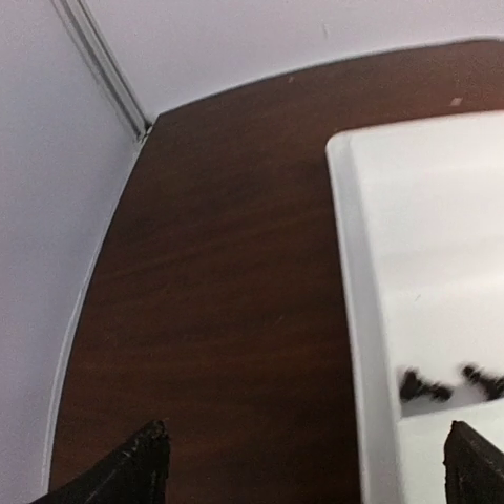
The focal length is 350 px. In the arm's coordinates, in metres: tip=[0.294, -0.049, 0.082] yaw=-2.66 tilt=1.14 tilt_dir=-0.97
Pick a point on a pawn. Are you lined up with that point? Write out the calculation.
Pawn: pixel (495, 385)
Where the gripper would land if it went straight down: (345, 469)
Error right in the picture ≈ 0.074 m
Error up in the picture ≈ 0.029 m
Picture right, in the arm's axes = (cos(yaw), sin(yaw)) = (cos(-2.66), sin(-2.66)) = (-0.886, -0.463)
Picture up, in the arm's axes = (-sin(yaw), cos(yaw)) = (0.463, -0.886)
Move = error right * picture right + error up * picture up = 0.074 * (-0.886, -0.463) + 0.029 * (0.463, -0.886) = (-0.052, -0.060) m
Target = tip + move = (0.294, -0.049) + (-0.052, -0.060) = (0.242, -0.109) m
Length of the move = sqrt((-0.052)^2 + (-0.060)^2) = 0.079 m
Lined up (within 0.02 m)? 0.079 >= 0.02, so no
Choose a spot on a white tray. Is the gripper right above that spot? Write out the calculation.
White tray: pixel (485, 223)
Where the gripper would land if it went straight down: (345, 469)
Error right in the picture ≈ 0.100 m
Error up in the picture ≈ 0.133 m
Picture right, in the arm's axes = (cos(yaw), sin(yaw)) = (cos(-2.66), sin(-2.66)) = (-0.886, -0.463)
Picture up, in the arm's axes = (-sin(yaw), cos(yaw)) = (0.463, -0.886)
Move = error right * picture right + error up * picture up = 0.100 * (-0.886, -0.463) + 0.133 * (0.463, -0.886) = (-0.027, -0.164) m
Target = tip + move = (0.294, -0.049) + (-0.027, -0.164) = (0.267, -0.213) m
Length of the move = sqrt((-0.027)^2 + (-0.164)^2) = 0.166 m
Lined up (within 0.02 m)? 0.166 >= 0.02, so no
